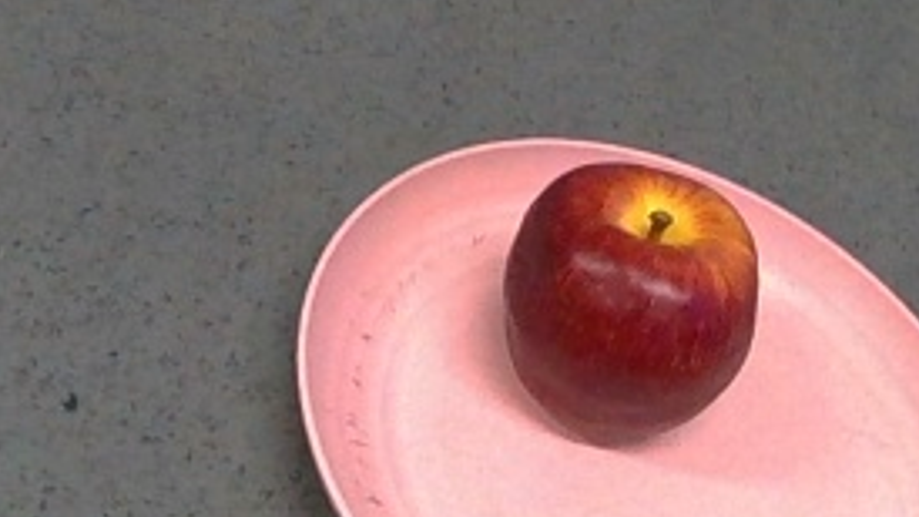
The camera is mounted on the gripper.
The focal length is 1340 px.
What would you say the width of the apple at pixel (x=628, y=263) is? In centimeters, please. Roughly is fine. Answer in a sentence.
The apple at pixel (x=628, y=263) measures 7 cm across.

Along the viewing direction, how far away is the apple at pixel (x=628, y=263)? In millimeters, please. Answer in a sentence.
In camera coordinates, the apple at pixel (x=628, y=263) has a depth of 381 mm.

